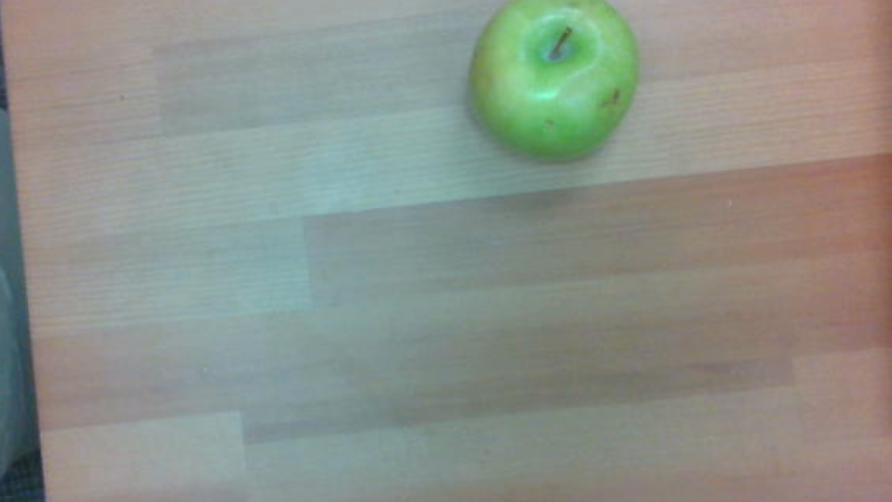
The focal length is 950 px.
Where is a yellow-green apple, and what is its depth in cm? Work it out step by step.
Pixel: (553, 71)
Edge pixels: (476, 45), (632, 97)
Apparent span = sqrt((632 - 476)**2 + (97 - 45)**2) = 164 px
Physical span ~ 6.5 cm
Depth = focal length * physical span / apparent span = 950 * 6.5 / 164 = 37.7 cm
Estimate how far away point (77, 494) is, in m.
0.422
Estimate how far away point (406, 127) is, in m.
0.421
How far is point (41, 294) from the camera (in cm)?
42.6
